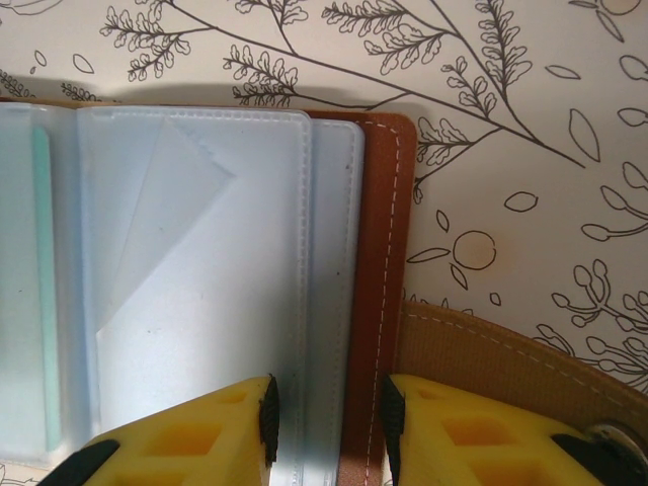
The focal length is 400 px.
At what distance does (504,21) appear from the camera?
0.078 m

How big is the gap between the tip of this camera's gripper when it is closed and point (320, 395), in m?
0.003

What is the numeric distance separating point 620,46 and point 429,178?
4.3cm

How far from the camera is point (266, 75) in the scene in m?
0.090

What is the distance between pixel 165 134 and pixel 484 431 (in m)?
0.088

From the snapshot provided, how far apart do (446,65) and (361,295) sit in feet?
0.170

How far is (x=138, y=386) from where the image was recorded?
0.102 meters

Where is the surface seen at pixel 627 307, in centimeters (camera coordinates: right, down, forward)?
(6.2, 1.3, 8.1)

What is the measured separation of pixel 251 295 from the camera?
0.090 m

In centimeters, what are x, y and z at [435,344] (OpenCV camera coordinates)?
(2.5, 2.3, 9.0)

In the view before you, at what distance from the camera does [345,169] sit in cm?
8.2

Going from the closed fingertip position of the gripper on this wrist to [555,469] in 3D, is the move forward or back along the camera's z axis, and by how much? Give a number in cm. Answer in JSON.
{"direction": "back", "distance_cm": 3.9}

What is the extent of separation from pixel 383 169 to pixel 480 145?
2.1 cm

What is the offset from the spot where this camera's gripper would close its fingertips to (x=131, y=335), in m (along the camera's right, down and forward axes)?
(-0.051, -0.012, 0.006)

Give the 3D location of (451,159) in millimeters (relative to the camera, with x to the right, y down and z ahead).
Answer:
(27, -18, 84)

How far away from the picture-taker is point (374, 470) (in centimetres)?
9.6

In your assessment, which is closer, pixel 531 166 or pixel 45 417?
pixel 531 166

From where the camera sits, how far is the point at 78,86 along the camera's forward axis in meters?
0.102

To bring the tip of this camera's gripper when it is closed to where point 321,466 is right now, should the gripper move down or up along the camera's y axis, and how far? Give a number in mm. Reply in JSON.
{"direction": "down", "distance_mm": 20}

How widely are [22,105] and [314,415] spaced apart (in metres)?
0.102

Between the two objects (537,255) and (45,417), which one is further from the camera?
(45,417)

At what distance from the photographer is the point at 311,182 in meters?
0.083

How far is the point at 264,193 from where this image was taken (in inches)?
3.32

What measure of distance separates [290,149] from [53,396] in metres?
0.094
